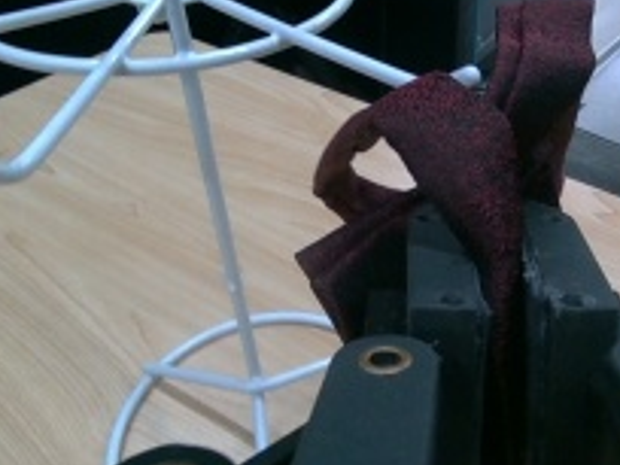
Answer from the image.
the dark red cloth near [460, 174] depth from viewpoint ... 8.6 cm.
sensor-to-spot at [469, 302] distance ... 7.8 cm.
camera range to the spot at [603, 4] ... 215.1 cm.
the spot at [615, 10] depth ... 211.5 cm.
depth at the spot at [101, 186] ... 47.1 cm.
